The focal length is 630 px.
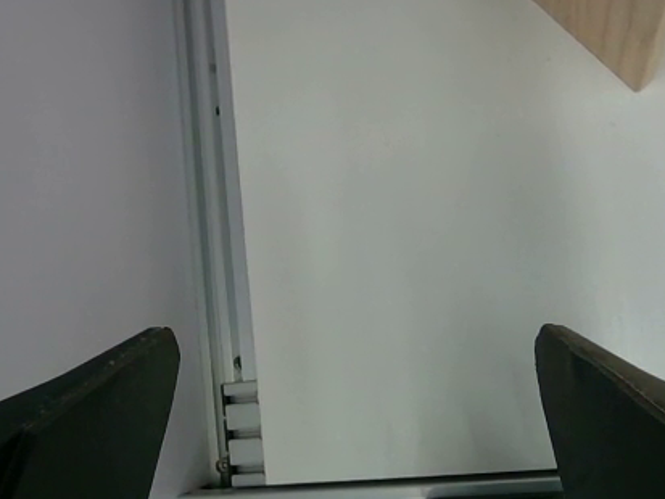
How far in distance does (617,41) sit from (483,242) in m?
0.165

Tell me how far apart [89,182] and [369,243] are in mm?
222

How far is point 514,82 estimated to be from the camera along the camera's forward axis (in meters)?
0.482

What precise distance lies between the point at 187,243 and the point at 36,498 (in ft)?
1.688

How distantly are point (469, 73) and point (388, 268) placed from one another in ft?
0.546

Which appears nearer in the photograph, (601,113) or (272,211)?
(601,113)

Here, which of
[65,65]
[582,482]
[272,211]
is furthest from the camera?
[272,211]

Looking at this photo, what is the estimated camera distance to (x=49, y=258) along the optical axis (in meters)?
0.441

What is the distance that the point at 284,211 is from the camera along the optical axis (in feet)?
1.756

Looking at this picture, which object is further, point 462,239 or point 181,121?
point 181,121

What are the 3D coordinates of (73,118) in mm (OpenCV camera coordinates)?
(-196, -99, 481)

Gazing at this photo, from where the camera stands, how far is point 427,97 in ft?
1.656

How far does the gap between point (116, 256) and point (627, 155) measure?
0.396m

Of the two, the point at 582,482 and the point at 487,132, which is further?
the point at 487,132

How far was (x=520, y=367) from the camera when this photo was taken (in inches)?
17.85

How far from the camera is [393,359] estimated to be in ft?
1.596

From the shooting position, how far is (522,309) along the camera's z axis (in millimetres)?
458

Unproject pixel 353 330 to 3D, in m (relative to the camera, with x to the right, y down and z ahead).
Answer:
(0.017, 0.065, 0.501)

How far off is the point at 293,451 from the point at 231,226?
7.93 inches

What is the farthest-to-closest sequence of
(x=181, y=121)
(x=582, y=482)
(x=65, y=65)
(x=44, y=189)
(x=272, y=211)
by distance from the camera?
(x=181, y=121) → (x=272, y=211) → (x=65, y=65) → (x=44, y=189) → (x=582, y=482)

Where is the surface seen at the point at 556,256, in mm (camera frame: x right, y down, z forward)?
(164, 5, 455)

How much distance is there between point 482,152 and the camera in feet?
1.588

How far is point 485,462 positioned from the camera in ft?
1.487
